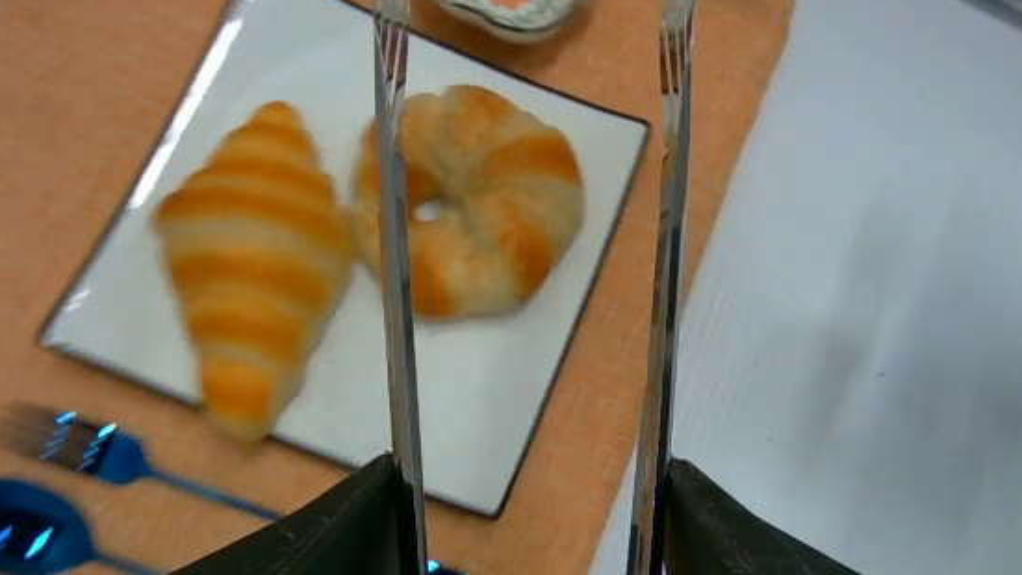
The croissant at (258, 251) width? about 0.077 metres
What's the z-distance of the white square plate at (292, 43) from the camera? about 0.359 metres
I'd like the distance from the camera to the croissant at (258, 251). about 0.301 metres
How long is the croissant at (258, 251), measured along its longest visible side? about 0.116 metres
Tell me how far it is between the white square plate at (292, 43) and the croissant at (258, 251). about 0.128 metres
